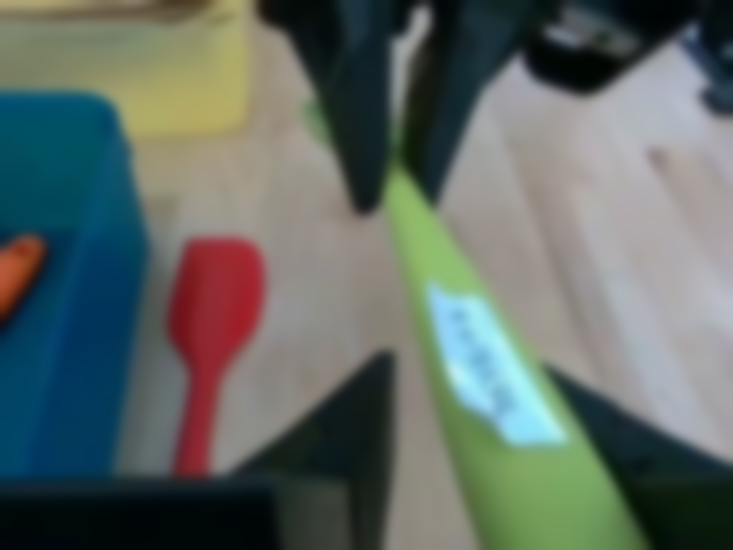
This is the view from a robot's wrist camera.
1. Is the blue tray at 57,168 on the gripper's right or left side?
left
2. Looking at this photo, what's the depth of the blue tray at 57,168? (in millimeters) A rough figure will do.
211 millimetres
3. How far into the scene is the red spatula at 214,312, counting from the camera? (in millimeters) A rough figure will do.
215 millimetres
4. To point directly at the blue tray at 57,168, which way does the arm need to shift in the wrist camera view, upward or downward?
up
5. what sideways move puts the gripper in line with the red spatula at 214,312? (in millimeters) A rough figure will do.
left by 90 millimetres
